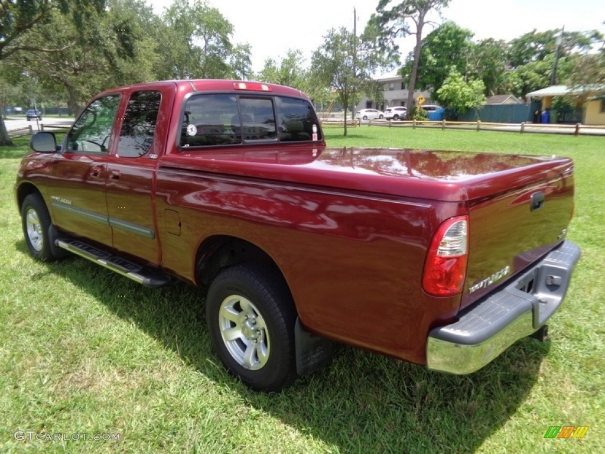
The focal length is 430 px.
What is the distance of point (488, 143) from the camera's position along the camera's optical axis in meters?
18.8

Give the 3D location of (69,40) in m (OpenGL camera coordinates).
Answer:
(-10.69, 8.55, -19.78)

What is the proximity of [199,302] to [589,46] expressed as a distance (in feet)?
187

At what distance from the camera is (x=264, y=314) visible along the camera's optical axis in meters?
2.50

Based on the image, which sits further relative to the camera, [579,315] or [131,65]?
[131,65]

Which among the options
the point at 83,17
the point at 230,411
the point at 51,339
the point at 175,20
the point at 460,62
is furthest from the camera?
the point at 460,62

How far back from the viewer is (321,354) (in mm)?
2559

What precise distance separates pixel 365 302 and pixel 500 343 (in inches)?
25.4

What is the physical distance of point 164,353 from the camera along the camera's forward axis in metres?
3.17

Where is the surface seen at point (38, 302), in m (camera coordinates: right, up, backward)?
(-2.41, -0.69, -3.93)

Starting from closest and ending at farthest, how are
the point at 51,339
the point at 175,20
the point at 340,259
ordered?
the point at 340,259 < the point at 51,339 < the point at 175,20

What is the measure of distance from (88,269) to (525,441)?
14.0 feet

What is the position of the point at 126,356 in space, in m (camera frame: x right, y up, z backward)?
(-1.27, -0.94, -3.12)

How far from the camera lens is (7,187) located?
31.6 feet

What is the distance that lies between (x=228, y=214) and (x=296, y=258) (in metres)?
0.56

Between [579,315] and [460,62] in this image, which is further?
[460,62]

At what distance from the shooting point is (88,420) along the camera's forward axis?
2.54 metres

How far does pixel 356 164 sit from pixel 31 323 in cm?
301

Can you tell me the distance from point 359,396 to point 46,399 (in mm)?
1960

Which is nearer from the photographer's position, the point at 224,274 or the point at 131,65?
the point at 224,274

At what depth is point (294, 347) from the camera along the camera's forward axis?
2.48m

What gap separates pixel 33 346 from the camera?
3.26m

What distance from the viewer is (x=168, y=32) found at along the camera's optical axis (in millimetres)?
36781
